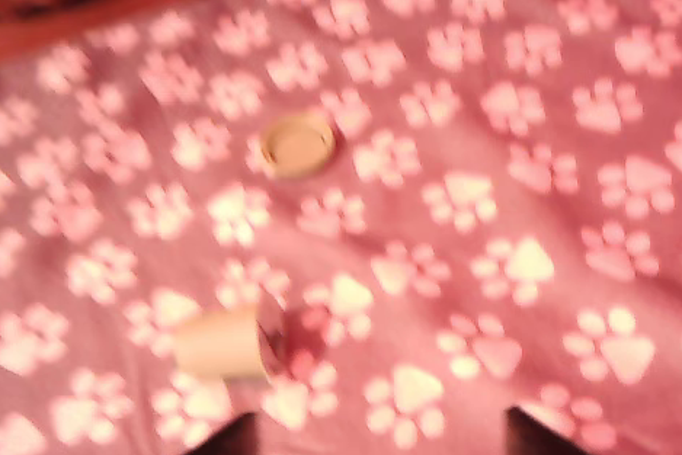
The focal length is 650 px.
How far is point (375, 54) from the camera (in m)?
0.364
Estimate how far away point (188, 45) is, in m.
0.387
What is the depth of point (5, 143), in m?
0.365
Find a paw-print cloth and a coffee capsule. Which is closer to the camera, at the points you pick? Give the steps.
Paw-print cloth: pixel (580, 221), depth: about 28.7 cm
Coffee capsule: pixel (224, 343), depth: about 25.1 cm
Comparison: 25.1 < 28.7
Answer: coffee capsule
